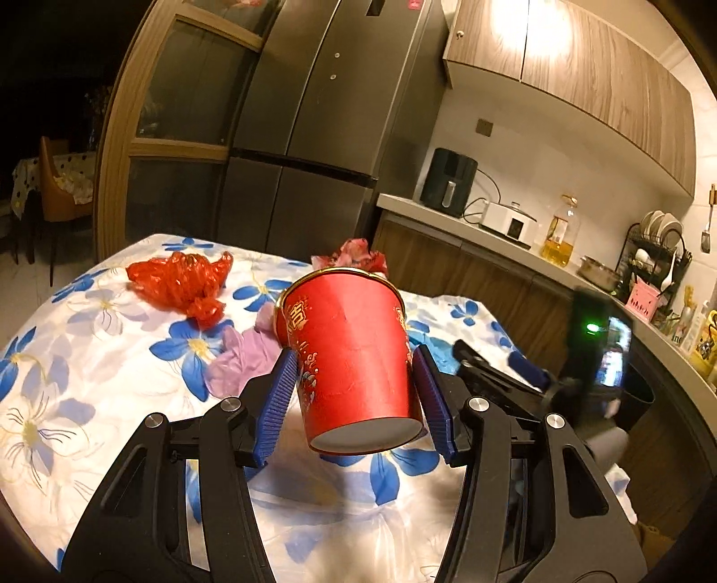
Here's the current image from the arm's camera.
**How much distance lies between the spot at (187,147) and the spot at (501,164), point to point, in millimetres? No need to be exact.**
1543 millimetres.

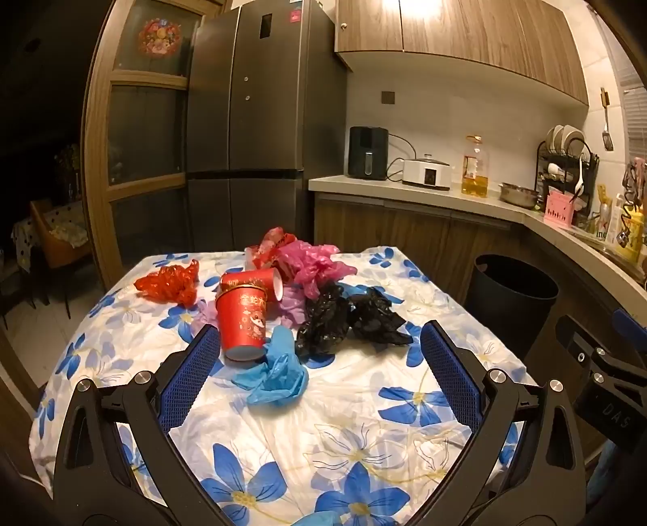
**How much distance lies between the upside-down red paper cup near (242,320) and the flower-print tablecloth near (344,437), point to point, in millimetres? No need to be exact.**
184 millimetres.

